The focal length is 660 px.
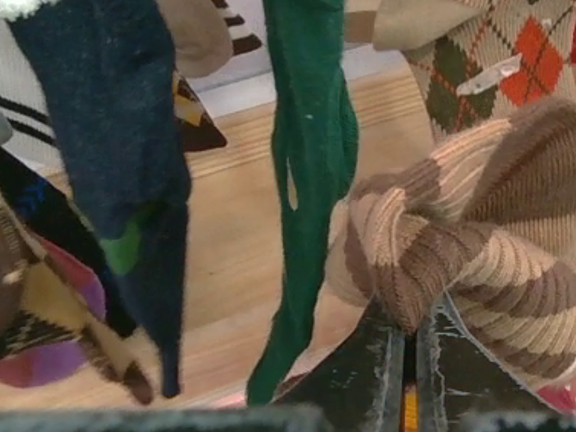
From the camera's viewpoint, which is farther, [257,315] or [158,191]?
[257,315]

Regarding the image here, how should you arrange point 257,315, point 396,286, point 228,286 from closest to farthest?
point 396,286 < point 257,315 < point 228,286

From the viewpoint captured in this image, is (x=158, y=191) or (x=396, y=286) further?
(x=158, y=191)

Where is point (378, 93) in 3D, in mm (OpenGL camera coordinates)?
(86, 115, -616)

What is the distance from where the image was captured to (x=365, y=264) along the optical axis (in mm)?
123

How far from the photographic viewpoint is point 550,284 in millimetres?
152

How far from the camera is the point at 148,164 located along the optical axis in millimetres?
171

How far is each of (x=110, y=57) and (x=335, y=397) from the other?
0.098 meters

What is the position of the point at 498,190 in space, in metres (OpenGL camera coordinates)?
(0.048, 0.006, -0.144)

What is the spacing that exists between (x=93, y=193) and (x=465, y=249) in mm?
92

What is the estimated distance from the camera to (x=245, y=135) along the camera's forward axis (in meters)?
0.605

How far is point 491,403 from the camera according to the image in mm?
76

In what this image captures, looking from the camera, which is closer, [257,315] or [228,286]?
[257,315]

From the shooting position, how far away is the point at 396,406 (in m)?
0.077

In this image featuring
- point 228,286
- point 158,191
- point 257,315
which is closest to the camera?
point 158,191

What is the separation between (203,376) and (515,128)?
342 mm

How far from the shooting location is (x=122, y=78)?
0.154m

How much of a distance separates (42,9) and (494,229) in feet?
0.334

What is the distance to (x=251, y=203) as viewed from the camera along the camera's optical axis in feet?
1.926

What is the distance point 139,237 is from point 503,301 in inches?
3.81

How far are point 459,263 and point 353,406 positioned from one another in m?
0.059

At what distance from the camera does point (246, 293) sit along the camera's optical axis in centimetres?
51.7

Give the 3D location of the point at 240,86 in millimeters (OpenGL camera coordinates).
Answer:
(-47, 139, -726)
